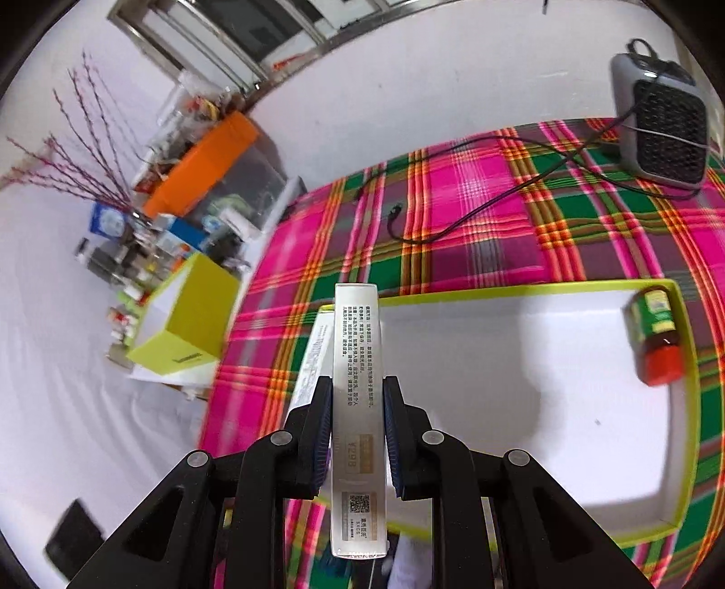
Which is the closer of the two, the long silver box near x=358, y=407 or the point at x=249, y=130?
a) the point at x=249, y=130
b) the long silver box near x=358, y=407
b) the long silver box near x=358, y=407
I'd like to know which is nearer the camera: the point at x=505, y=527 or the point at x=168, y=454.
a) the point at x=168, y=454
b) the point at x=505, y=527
b) the point at x=505, y=527
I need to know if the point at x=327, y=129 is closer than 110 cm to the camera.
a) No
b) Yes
b) Yes
